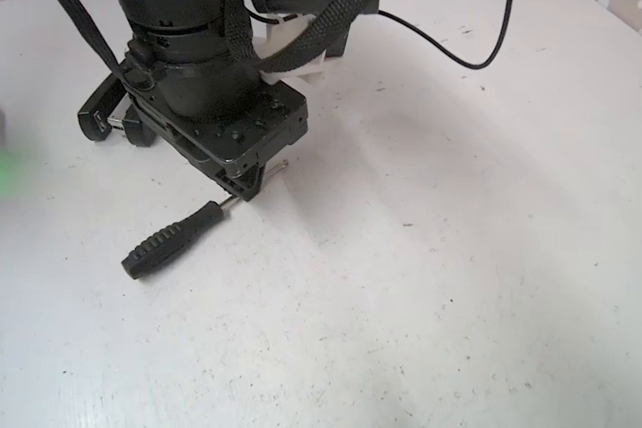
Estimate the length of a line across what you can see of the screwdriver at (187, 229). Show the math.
True size ≈ 9.2 cm
Edges: (125, 271), (237, 197)
Apparent size = sqrt((237 - 125)^2 + (271 - 197)^2) = 134 px
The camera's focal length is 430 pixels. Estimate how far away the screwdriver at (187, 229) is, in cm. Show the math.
Depth = focal length * true size / apparent size = 430 * 9.2 / 134 = 29.5 cm
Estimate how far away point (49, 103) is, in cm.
38.2
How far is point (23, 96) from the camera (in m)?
0.383
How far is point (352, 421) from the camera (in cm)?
25.8
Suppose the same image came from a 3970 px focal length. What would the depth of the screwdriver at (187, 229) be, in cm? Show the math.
Depth = focal length * true size / apparent size = 3970 * 9.2 / 134 = 272.6 cm
